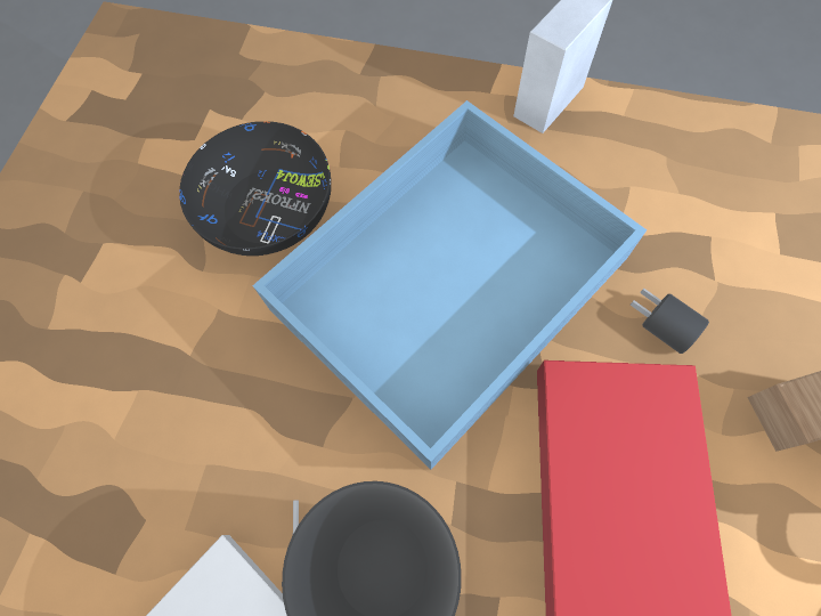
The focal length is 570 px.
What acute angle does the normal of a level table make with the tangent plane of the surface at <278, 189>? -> 90°
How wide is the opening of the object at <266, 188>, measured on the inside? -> 4 inches
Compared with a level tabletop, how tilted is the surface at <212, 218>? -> 37°
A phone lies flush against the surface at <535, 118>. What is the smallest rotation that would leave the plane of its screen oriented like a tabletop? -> 90°
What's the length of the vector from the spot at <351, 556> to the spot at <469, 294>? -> 8 inches
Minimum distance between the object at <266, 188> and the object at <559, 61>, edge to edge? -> 7 inches
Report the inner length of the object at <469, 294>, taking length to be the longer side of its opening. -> 8 inches
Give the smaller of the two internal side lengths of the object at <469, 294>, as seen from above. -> 6 inches
